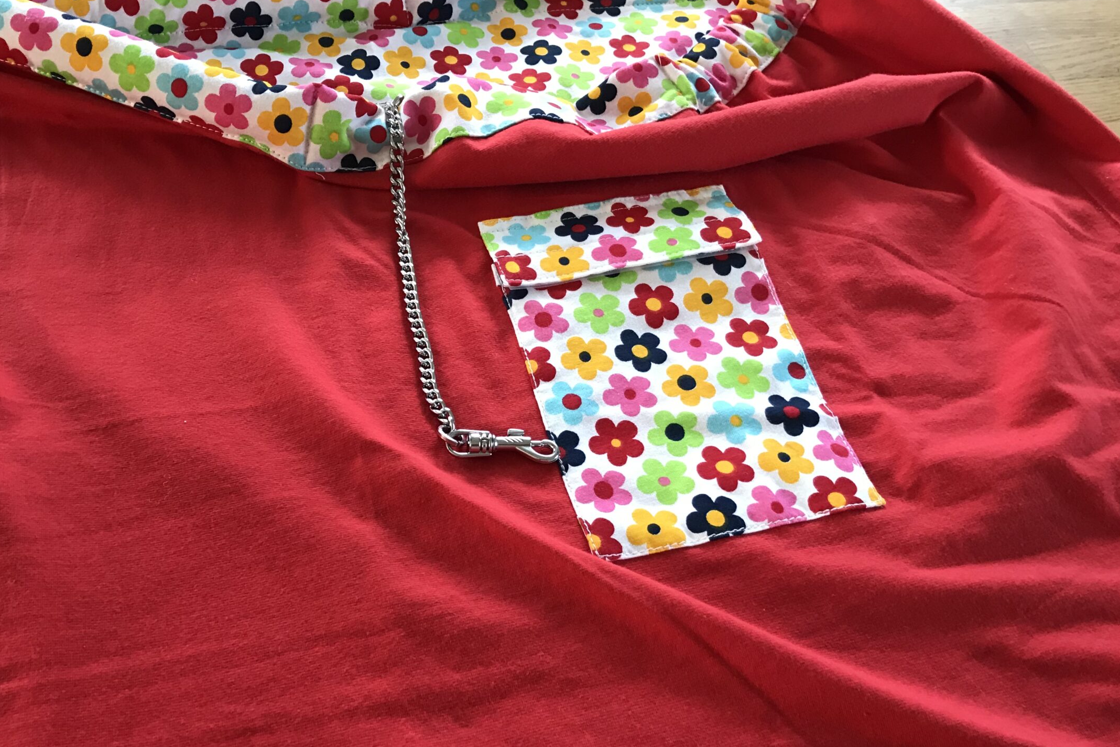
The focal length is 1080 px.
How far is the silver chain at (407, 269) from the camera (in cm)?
55.3
